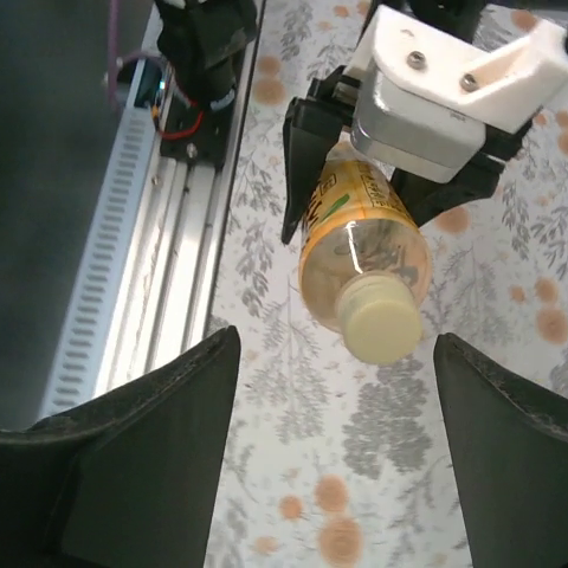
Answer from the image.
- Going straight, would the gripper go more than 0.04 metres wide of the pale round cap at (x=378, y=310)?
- No
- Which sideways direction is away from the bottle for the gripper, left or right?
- Left
